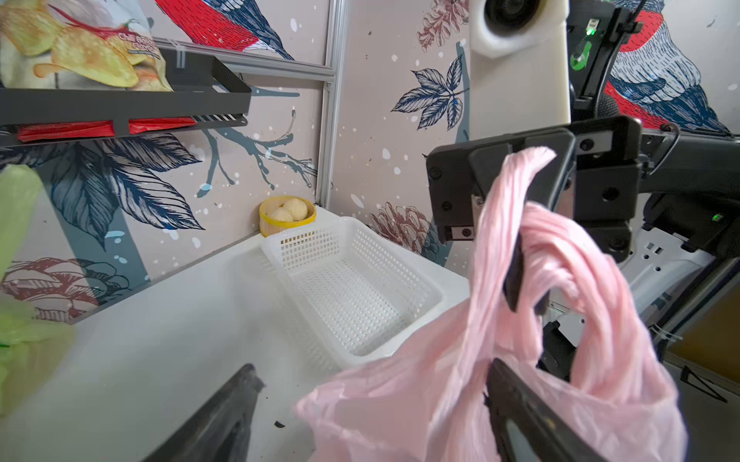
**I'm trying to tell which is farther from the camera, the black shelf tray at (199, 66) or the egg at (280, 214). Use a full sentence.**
In terms of distance to the camera, between the black shelf tray at (199, 66) and the egg at (280, 214) the larger belongs to the egg.

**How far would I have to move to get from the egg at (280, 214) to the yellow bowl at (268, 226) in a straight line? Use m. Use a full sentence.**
The yellow bowl at (268, 226) lies at a distance from the egg at (280, 214) of about 0.047 m.

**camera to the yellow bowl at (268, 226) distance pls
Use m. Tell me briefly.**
The yellow bowl at (268, 226) sits 0.725 m from the camera.

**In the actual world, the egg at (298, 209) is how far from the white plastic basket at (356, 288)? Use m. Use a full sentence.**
Measured point to point, the egg at (298, 209) and the white plastic basket at (356, 288) are 0.309 m apart.

